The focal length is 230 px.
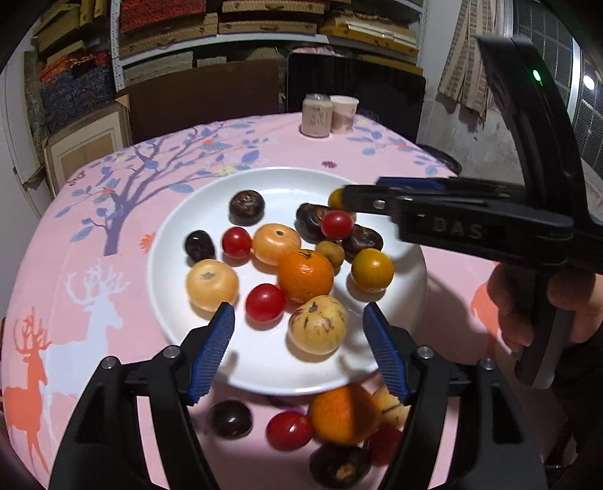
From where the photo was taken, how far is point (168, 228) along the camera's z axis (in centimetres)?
20.5

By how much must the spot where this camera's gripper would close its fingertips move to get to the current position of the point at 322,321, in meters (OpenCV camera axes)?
(0.015, 0.011, 0.010)

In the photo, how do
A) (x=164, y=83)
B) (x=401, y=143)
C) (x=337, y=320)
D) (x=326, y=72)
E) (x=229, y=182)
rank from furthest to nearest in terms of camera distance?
(x=326, y=72) > (x=164, y=83) > (x=401, y=143) > (x=229, y=182) > (x=337, y=320)

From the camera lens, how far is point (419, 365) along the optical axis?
68 millimetres

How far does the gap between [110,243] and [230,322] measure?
24.1 cm

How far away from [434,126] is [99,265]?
1.880 m

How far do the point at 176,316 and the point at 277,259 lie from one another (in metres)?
0.097

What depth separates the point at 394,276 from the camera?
0.697ft

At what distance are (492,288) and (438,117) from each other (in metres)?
1.604

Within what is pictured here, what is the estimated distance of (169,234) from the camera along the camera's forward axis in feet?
0.669

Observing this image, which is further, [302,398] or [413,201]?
[302,398]

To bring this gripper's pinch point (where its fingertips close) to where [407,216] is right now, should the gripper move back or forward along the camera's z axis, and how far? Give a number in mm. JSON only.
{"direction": "back", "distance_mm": 41}

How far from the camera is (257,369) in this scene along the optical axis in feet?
0.472

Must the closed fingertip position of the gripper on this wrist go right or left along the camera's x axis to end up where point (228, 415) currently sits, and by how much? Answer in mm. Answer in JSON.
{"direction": "left", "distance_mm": 44}

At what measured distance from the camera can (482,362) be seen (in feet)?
0.197

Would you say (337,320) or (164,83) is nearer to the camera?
(337,320)

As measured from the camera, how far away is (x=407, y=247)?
0.219 m

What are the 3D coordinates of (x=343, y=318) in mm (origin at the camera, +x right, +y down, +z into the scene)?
(30, 47, 148)

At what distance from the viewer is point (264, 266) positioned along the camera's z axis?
217 mm

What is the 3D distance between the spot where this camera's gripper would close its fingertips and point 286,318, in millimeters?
57

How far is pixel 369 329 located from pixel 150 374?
9.8 cm

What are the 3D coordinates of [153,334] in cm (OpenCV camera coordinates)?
(-12.7, 7.6, 16.5)

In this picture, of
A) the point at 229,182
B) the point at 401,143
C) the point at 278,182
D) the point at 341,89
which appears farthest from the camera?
the point at 341,89

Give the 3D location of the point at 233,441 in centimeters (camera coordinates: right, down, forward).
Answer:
(-4.6, 13.8, 11.8)

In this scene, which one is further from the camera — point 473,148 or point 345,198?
point 473,148

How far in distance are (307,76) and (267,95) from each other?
0.796ft

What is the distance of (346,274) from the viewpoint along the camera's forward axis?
0.709 feet
